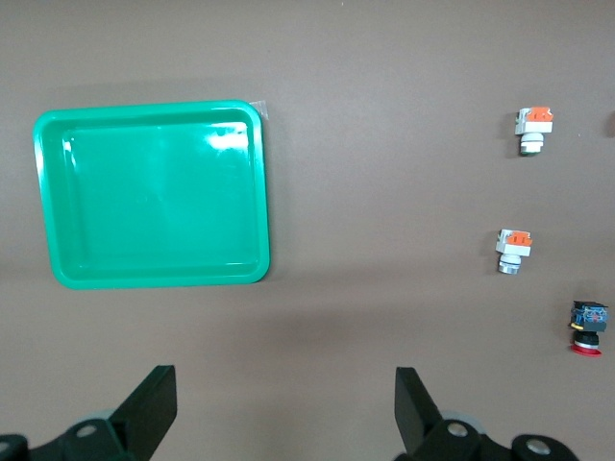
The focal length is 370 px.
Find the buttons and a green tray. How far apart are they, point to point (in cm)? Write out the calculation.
Buttons: pixel (512, 249), depth ~ 53.5 cm
Green tray: pixel (154, 193), depth ~ 56.8 cm
Offset in the image plane ~ 53.8 cm
Depth offset = 56.8 - 53.5 = 3.3 cm
Distance = sqrt(offset in the image plane**2 + depth offset**2) = sqrt(53.8**2 + 3.3**2) = 53.9 cm
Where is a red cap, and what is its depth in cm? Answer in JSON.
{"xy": [588, 327], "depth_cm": 54.2}
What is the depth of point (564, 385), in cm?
58.4
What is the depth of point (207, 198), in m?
0.566
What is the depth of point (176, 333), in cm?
59.6
